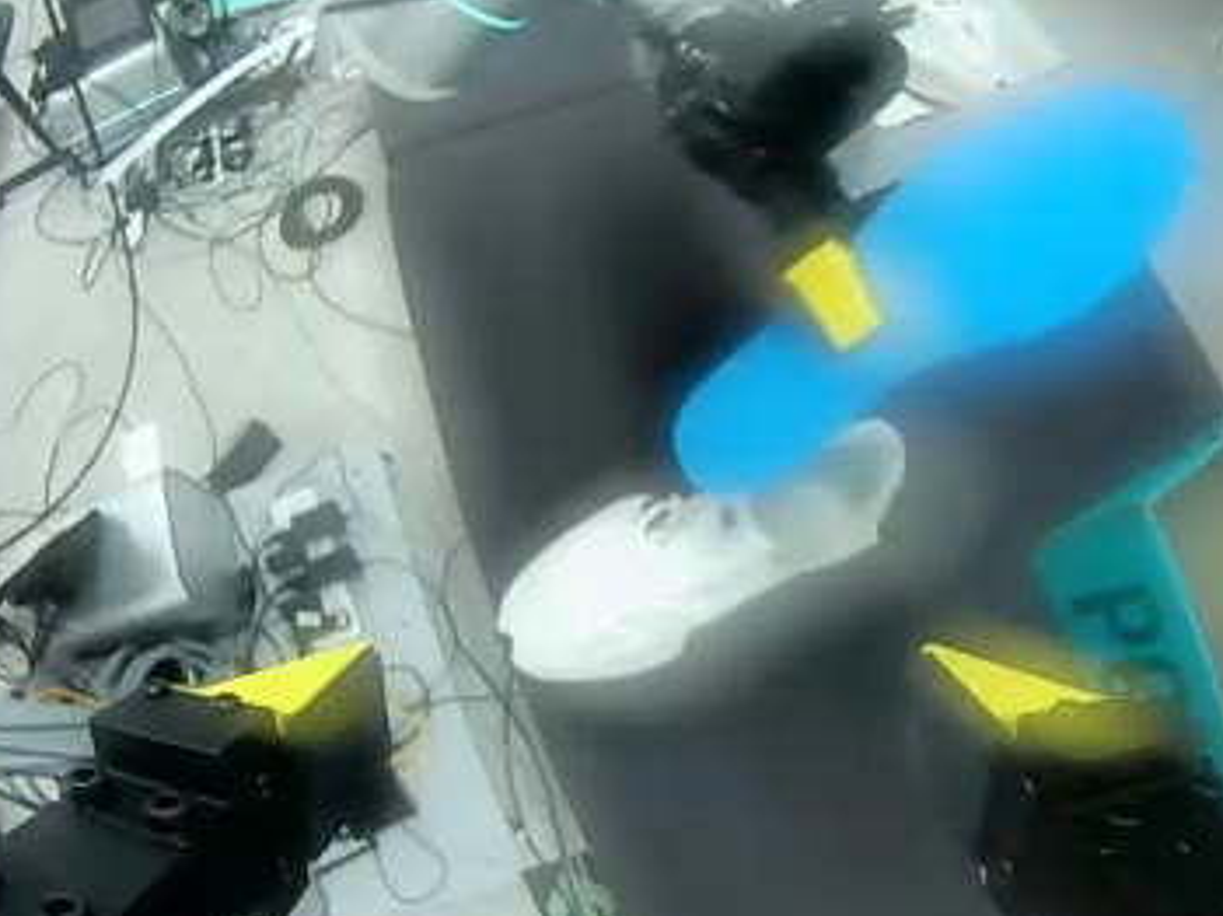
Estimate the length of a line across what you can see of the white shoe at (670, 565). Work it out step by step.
Actual size ≈ 28.1 cm
Edges: (511, 656), (896, 436)
Apparent size = √((896 − 511)² + (656 − 436)²) = 443 px
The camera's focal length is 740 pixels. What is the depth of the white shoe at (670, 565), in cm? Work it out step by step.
Depth = focal length × actual size / apparent size = 740 × 28.1 / 443 = 46.9 cm
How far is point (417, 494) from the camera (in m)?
1.28
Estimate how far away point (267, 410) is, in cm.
135.1
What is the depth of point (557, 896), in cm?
103.3
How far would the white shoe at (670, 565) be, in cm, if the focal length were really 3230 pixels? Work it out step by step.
Depth = focal length × actual size / apparent size = 3230 × 28.1 / 443 = 204.9 cm
